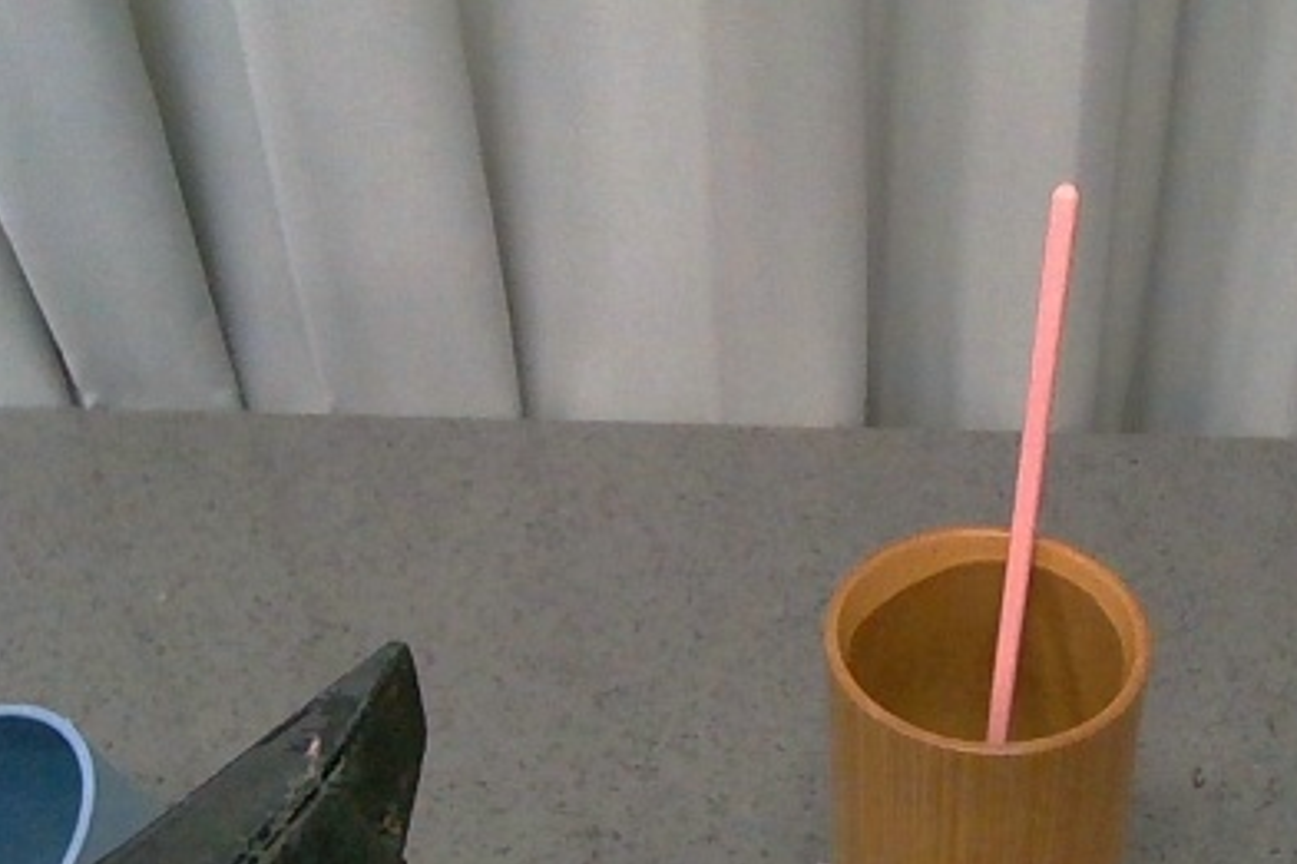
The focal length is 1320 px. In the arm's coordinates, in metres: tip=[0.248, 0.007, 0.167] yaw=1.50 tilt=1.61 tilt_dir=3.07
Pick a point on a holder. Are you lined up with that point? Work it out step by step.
Holder: at (987, 845)
Spot straight below the gripper: below the picture
Offset right in the picture ~ 0.023 m
Offset up in the picture ~ 0.147 m
Picture right, in the arm's axes = (cos(yaw), sin(yaw)) = (cos(1.50), sin(1.50)) = (0.071, 0.997)
Picture up, in the arm's axes = (-sin(yaw), cos(yaw)) = (-0.997, 0.071)
Move = offset right * picture right + offset up * picture up = 0.023 * (0.071, 0.997) + 0.147 * (-0.997, 0.071) = (-0.145, 0.033) m
Target = tip + move = (0.248, 0.007) + (-0.145, 0.033) = (0.103, 0.040) m
Distance to move = sqrt((-0.145)**2 + 0.033**2) = 0.149 m
Lined up (within 0.02 m)? 0.149 >= 0.02, so no
